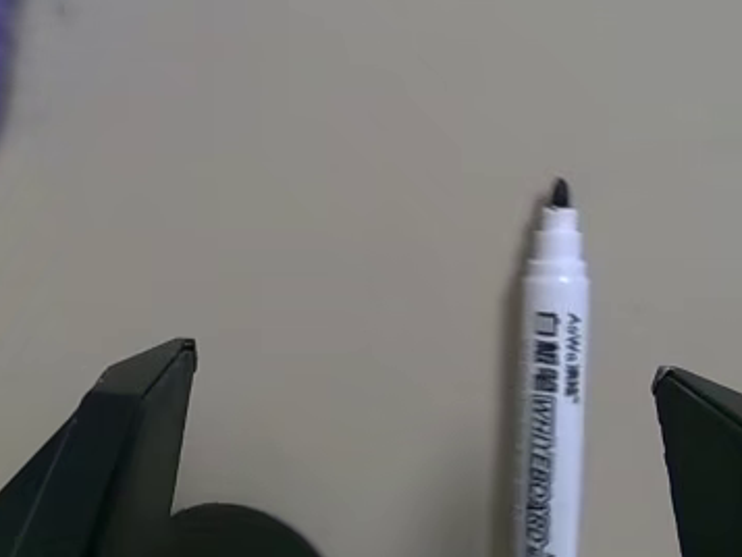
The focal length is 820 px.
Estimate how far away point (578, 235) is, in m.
0.18
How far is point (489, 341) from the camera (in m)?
0.19
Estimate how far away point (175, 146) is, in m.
0.20
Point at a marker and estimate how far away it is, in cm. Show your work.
Pixel: (549, 460)
Endpoints: (512, 443), (582, 446)
Apparent size = √((582 − 512)² + (446 − 443)²) = 70 px
True size ≈ 1.5 cm
Depth = focal length × true size / apparent size = 820 × 1.5 / 70 = 17.6 cm
